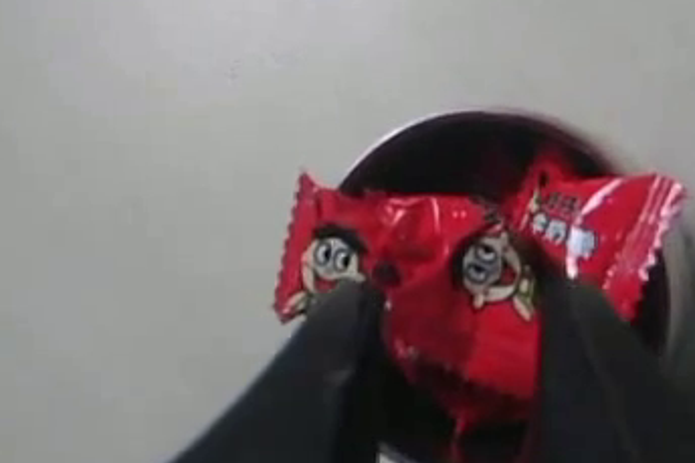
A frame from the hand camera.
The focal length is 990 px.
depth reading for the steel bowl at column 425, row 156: 20 cm
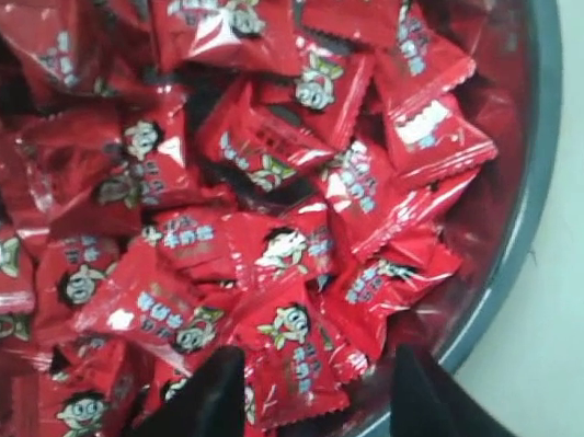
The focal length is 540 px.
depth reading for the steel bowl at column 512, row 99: 15 cm
